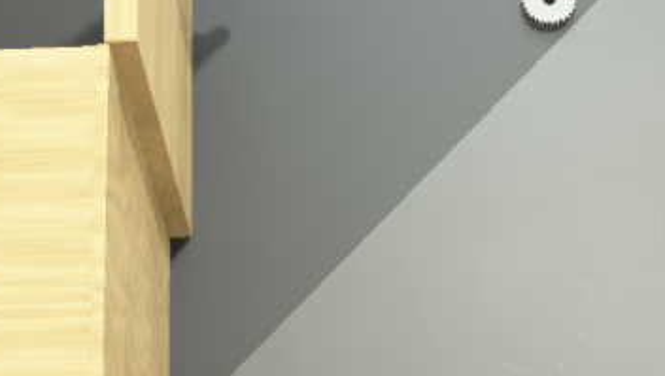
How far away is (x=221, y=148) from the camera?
3.701 ft

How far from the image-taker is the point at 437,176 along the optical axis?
1118 mm

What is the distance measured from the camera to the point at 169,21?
1.026 meters

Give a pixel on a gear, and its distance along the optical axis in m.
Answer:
(545, 12), 1.141 m

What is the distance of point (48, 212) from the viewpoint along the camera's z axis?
2.816 ft

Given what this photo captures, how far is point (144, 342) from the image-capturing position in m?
0.979

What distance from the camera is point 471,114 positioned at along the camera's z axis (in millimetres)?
1130

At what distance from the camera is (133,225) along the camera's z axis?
3.115ft

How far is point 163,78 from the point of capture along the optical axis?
0.990m
